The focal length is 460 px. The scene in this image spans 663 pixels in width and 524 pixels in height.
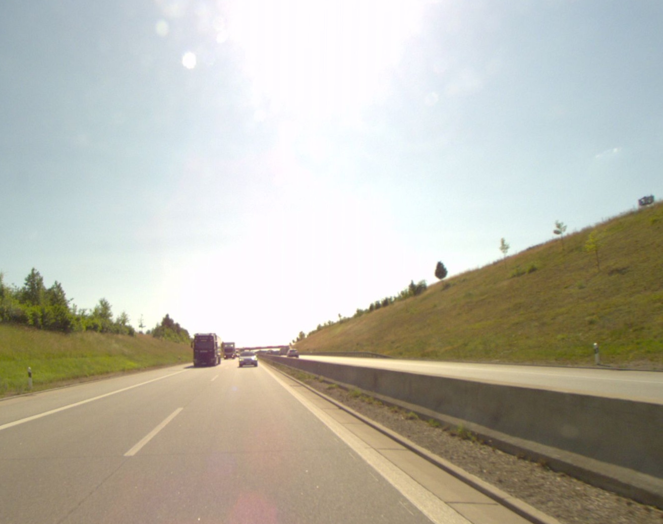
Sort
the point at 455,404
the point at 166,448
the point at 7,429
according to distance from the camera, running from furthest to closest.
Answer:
1. the point at 7,429
2. the point at 455,404
3. the point at 166,448

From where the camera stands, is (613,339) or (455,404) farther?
(613,339)

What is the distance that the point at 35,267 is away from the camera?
135 ft

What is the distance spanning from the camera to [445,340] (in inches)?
1962

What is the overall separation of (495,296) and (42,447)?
59146 millimetres

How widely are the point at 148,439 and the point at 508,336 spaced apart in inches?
1411

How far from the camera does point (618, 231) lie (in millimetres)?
61872

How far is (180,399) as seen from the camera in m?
14.9

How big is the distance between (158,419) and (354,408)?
5.06m

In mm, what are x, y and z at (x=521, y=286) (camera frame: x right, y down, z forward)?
(21013, 3494, 58904)

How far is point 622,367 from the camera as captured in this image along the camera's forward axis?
74.1ft

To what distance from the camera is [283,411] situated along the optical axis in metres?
11.7

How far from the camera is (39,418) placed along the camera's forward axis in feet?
34.9

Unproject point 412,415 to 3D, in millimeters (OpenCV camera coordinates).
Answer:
(1531, 3070, 9185)

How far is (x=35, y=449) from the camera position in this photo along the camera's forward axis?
6980 millimetres

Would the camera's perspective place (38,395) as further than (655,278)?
No

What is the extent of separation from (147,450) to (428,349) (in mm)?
44289

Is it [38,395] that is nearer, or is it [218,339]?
[38,395]

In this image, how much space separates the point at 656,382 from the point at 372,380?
9841 millimetres

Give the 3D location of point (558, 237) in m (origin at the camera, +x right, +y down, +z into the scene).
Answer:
(33.96, -2.68, 82.29)

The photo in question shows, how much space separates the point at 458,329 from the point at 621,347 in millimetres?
24749

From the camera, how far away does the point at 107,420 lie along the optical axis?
10.2 metres

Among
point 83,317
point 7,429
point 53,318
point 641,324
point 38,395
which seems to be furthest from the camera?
point 83,317
